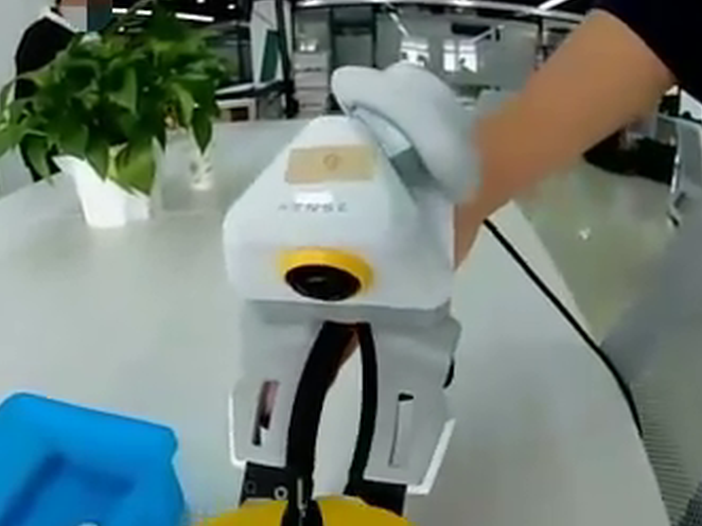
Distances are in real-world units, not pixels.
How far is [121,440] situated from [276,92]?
1924mm

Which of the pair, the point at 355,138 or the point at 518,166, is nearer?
the point at 355,138

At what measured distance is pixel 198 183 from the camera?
0.778 meters

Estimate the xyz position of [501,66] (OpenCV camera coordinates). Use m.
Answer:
(2.123, -2.710, 5.532)

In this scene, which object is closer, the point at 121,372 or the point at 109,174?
the point at 121,372

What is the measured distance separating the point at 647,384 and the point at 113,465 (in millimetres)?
388

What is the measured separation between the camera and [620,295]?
2151 millimetres

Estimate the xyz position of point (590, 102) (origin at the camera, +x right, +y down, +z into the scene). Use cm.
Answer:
(13.6, -9.1, 21.4)

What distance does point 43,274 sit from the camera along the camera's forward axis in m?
0.473

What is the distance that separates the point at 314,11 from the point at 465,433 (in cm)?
632.9

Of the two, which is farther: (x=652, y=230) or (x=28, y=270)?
(x=652, y=230)

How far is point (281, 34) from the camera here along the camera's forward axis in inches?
69.13

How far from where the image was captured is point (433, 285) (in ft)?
0.460

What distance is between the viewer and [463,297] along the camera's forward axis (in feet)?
1.373

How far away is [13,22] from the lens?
6.940ft

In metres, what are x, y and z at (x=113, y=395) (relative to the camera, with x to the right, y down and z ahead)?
(-0.173, 0.096, 0.285)

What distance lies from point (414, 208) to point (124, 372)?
28.6 cm

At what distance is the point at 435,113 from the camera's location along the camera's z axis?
126 mm

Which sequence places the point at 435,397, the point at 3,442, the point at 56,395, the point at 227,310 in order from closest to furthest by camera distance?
the point at 435,397
the point at 3,442
the point at 56,395
the point at 227,310

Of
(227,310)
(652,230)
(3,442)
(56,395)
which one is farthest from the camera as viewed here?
(652,230)

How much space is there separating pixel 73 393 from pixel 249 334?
21.1 centimetres

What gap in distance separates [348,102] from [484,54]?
249.15 inches

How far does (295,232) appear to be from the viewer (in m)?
0.118
